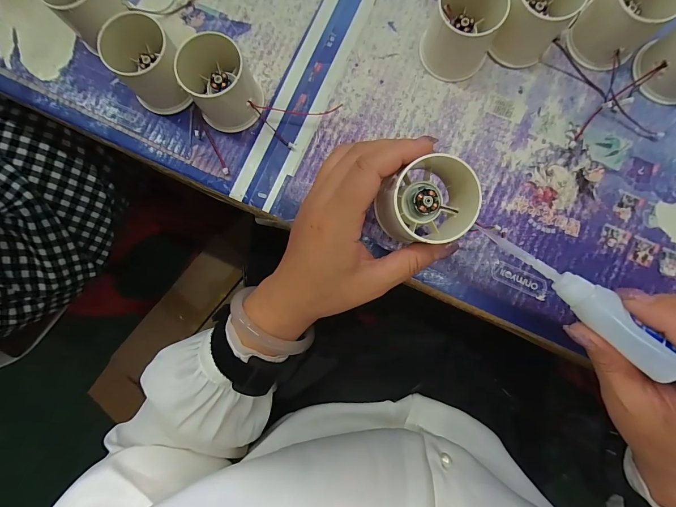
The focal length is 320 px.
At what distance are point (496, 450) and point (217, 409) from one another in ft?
0.772

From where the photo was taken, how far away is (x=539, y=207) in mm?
262

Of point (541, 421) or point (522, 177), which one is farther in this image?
point (541, 421)

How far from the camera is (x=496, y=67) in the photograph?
0.900 feet

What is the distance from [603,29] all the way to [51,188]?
2.004ft

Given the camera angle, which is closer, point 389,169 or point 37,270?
point 389,169

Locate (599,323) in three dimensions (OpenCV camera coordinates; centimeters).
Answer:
(14.1, 3.8, 17.0)

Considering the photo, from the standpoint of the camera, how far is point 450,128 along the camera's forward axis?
27.2 centimetres

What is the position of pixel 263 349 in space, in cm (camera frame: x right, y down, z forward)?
(-5.5, 7.1, 23.2)

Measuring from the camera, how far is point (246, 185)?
275 mm

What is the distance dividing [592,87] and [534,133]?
64mm

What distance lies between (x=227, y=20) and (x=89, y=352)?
1018mm

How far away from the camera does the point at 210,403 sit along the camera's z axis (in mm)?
238

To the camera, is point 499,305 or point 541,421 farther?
point 541,421

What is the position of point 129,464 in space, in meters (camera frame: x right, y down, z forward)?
(-0.146, 0.148, 0.221)

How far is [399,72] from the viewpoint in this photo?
277 mm

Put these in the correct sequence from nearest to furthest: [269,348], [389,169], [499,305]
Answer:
[389,169] < [269,348] < [499,305]

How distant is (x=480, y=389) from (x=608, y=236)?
179mm

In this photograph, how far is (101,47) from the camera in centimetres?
23.3

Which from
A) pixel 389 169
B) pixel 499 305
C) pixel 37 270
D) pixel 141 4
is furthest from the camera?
pixel 37 270

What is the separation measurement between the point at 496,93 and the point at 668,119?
0.142 meters

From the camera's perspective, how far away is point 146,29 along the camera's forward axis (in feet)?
0.861

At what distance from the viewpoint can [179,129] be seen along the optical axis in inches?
11.00
